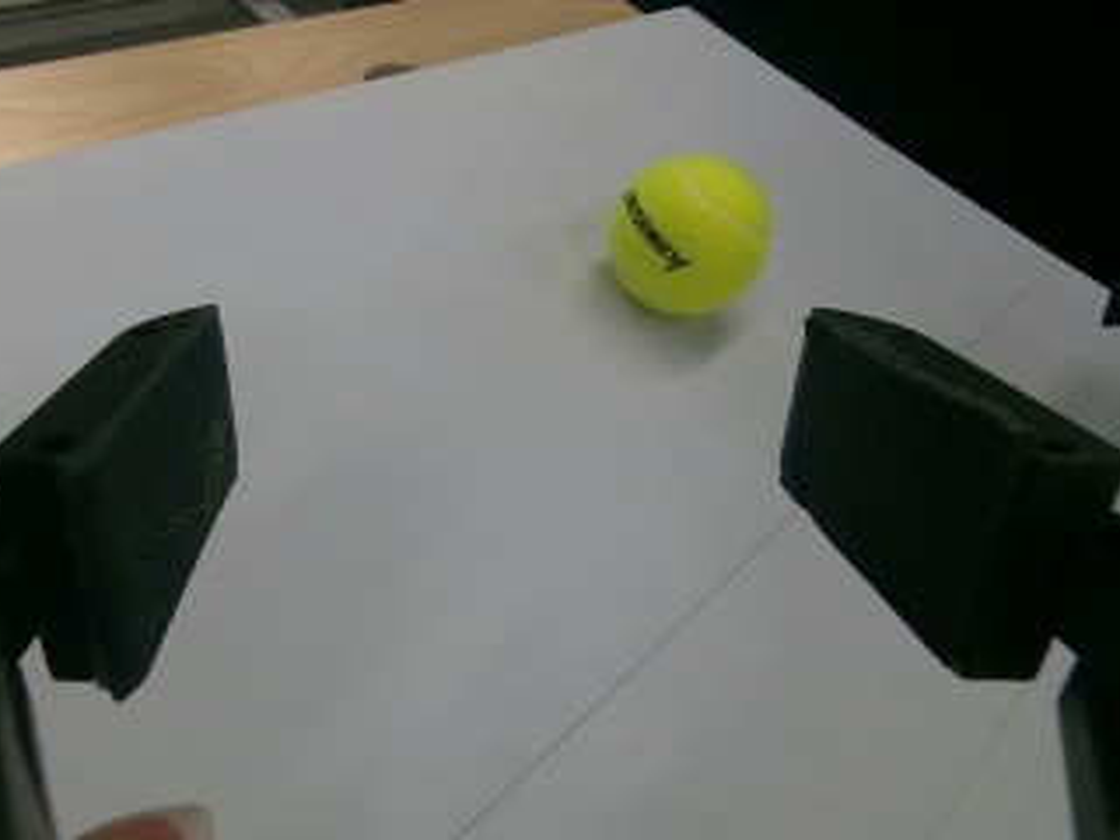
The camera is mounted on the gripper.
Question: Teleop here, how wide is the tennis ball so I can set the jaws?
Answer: Approximately 64 mm.

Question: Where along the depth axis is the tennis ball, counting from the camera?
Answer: Approximately 295 mm.

